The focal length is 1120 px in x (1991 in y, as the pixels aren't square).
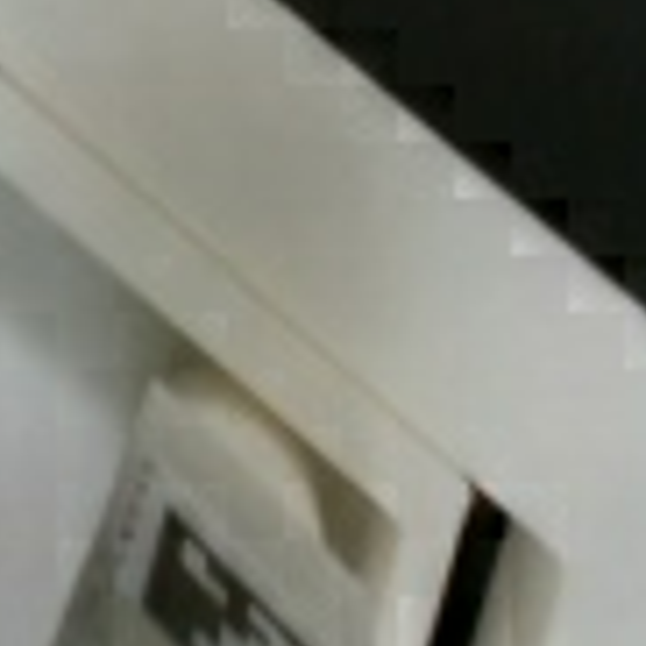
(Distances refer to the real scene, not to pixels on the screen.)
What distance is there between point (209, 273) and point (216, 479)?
0.055 feet

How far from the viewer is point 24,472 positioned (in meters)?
0.171

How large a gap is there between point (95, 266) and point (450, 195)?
0.056 metres

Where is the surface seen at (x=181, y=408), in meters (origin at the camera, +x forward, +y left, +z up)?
(0.144, 0.018, -0.006)

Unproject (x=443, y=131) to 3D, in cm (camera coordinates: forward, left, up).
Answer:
(17.2, -1.8, 1.6)

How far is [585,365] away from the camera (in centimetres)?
14.7

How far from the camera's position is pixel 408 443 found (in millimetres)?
146

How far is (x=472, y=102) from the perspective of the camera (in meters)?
0.172

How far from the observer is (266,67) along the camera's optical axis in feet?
0.466

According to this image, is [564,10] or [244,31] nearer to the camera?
[244,31]

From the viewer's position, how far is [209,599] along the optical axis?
4.30 inches

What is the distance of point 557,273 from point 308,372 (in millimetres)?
32

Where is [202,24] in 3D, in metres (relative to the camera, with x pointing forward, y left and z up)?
(0.141, 0.015, 0.021)

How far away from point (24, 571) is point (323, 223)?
61 millimetres

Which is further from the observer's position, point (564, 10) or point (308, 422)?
point (564, 10)

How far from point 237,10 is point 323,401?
1.19 inches

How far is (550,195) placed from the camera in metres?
0.173

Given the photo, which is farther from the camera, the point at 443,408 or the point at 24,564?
the point at 24,564

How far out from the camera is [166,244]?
143 millimetres

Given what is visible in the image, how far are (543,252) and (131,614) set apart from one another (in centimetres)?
6.9

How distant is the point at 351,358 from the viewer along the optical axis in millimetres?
145
